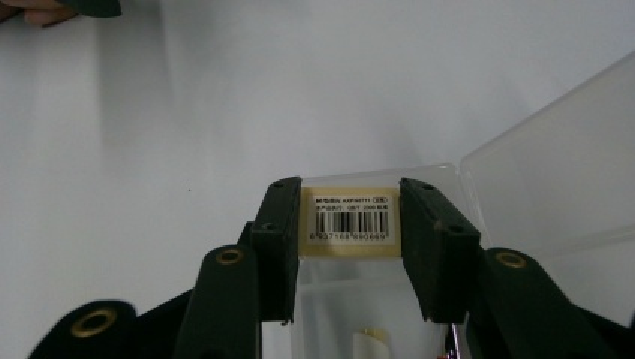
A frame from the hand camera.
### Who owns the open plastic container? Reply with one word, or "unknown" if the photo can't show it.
Unknown

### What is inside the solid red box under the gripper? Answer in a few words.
The box is clear, not red.

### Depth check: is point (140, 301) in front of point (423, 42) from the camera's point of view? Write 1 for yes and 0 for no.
1

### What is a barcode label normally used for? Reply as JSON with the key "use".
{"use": "identifying a product when scanned"}

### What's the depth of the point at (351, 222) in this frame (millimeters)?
89

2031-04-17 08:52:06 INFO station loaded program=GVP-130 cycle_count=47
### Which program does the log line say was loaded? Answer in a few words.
Program GVP-130

